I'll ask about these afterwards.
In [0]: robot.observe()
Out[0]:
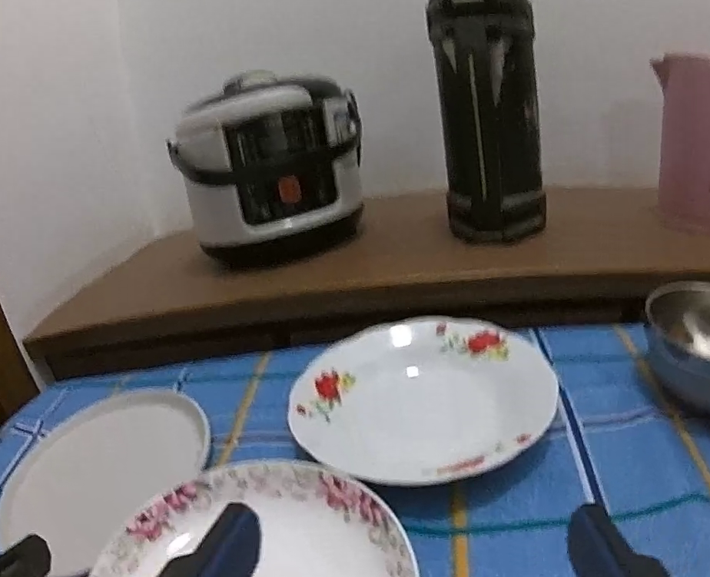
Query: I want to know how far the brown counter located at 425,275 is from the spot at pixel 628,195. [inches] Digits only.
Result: 17.6
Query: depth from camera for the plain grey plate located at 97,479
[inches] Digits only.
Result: 11.9
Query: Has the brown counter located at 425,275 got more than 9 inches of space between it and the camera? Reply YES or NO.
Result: YES
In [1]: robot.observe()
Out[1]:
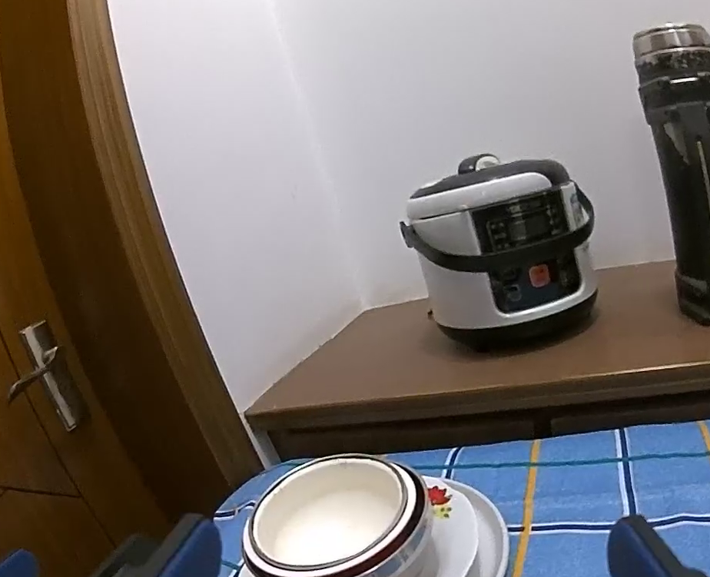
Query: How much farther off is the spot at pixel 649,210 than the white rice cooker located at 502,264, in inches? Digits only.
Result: 7.8
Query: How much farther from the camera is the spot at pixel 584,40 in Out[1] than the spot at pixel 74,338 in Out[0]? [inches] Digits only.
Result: 5.6
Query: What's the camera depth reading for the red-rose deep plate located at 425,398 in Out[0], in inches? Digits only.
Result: 12.8
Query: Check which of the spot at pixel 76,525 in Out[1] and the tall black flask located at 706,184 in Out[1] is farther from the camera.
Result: spot at pixel 76,525 in Out[1]
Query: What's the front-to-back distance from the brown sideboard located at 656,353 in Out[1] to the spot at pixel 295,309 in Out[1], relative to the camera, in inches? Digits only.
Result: 13.8
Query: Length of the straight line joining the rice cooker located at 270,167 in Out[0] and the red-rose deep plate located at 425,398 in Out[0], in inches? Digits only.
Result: 11.3
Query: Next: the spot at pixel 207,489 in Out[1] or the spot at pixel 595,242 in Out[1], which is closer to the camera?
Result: spot at pixel 207,489 in Out[1]
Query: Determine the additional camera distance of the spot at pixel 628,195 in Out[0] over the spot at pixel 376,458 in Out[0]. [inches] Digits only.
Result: 14.8
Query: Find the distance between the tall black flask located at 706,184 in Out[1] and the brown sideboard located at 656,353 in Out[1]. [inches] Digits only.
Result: 7.1
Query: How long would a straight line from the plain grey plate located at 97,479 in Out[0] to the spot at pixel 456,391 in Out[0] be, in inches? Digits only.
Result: 11.1
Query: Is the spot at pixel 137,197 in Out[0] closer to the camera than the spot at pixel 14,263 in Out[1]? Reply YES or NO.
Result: NO
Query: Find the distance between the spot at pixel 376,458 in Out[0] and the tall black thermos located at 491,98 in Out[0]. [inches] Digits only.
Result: 13.5
